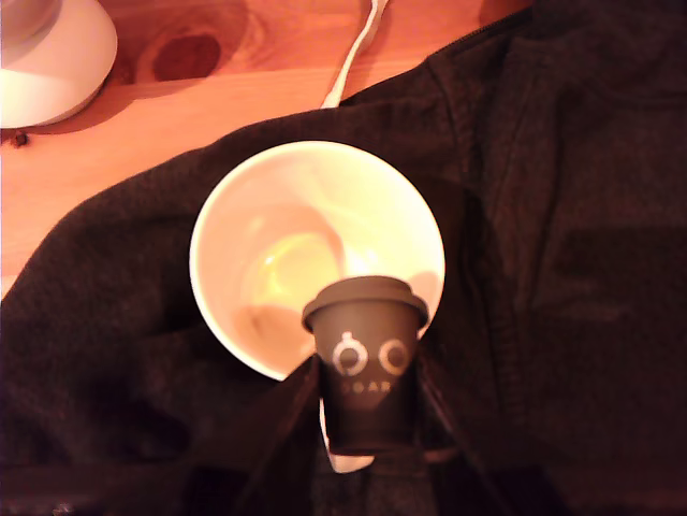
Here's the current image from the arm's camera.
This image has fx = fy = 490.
Operator: How far into the scene is point x=324, y=134, counting from the camera? [cm]
Robot: 24.7
